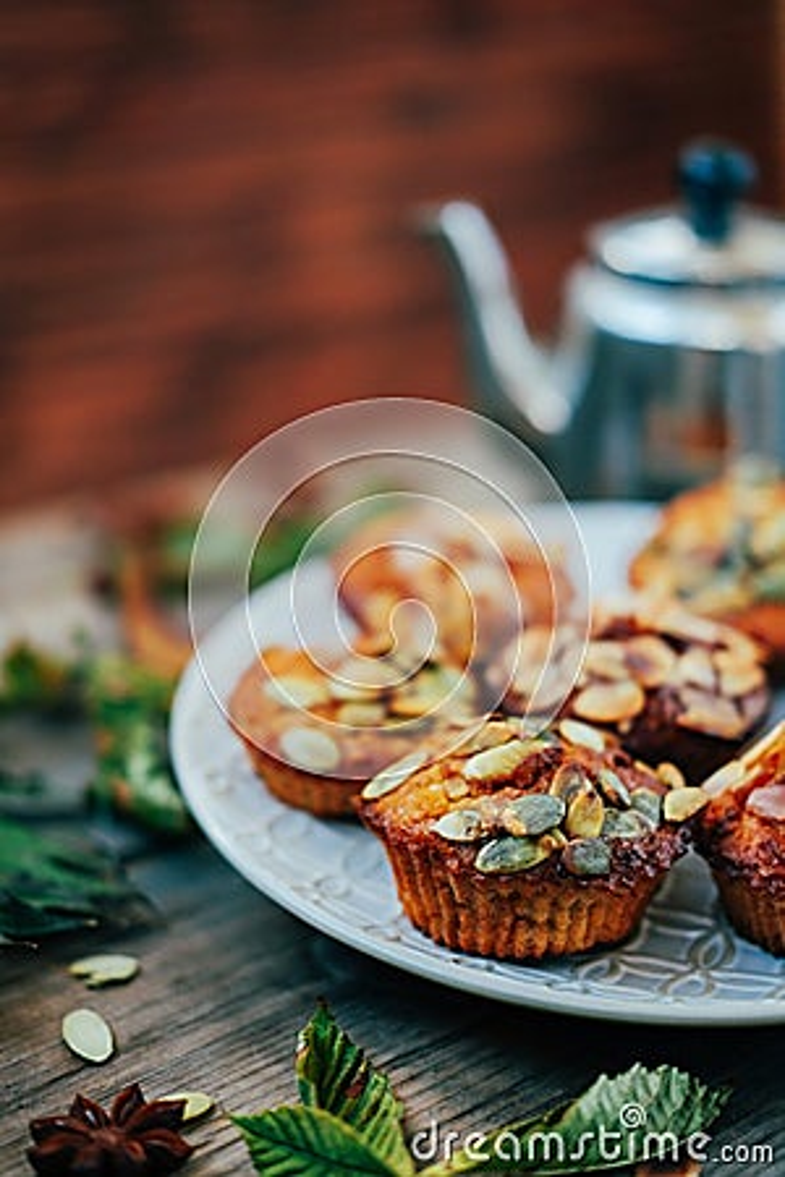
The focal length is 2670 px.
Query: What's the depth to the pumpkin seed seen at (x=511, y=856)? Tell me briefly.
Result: About 0.601 m.
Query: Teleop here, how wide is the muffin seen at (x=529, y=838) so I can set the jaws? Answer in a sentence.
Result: My estimate is 0.070 m.
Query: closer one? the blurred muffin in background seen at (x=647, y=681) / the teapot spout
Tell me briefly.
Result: the blurred muffin in background
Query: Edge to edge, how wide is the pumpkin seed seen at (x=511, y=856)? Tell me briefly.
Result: Roughly 0.008 m.
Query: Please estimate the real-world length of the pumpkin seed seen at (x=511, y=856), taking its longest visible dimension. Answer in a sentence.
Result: I make the pumpkin seed seen at (x=511, y=856) about 0.017 m.
